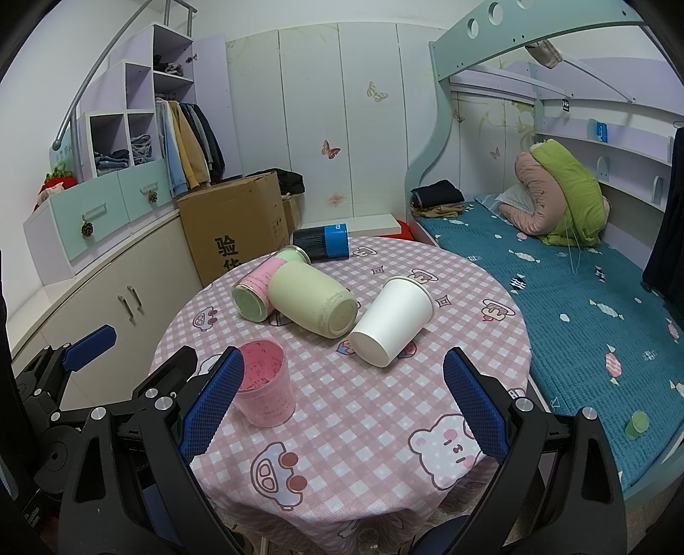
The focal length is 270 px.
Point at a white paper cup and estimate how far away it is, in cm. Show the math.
Pixel: (402, 307)
Edges: (366, 361), (419, 284)
Size in the image = √((419 − 366)² + (361 − 284)²) = 93 px
Actual size ≈ 10.4 cm
Distance from the camera = focal length × actual size ÷ size in the image = 270 × 10.4 ÷ 93 = 30.2 cm
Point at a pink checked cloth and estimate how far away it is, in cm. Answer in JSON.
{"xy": [374, 445], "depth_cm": 19.6}
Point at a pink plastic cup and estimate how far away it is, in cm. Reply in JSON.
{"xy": [264, 398], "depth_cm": 19.5}
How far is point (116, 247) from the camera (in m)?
0.720
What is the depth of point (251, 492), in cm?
15.8
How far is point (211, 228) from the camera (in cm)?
109.5
